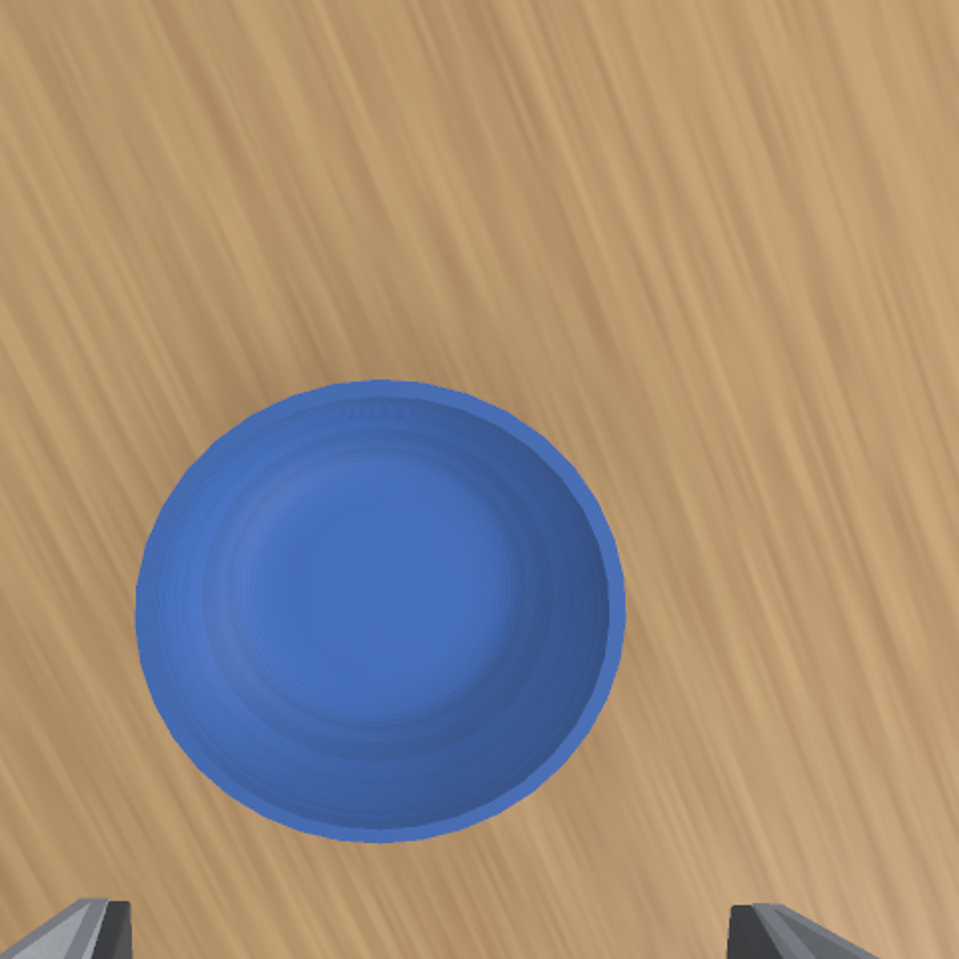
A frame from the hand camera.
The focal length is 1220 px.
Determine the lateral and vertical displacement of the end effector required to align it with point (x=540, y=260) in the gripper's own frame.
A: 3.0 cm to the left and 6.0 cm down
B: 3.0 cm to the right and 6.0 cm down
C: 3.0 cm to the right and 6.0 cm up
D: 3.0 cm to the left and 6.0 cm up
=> C
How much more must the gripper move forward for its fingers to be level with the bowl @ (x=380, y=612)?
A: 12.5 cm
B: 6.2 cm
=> A
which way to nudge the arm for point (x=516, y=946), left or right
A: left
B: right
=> B
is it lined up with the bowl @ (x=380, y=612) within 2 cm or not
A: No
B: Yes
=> B
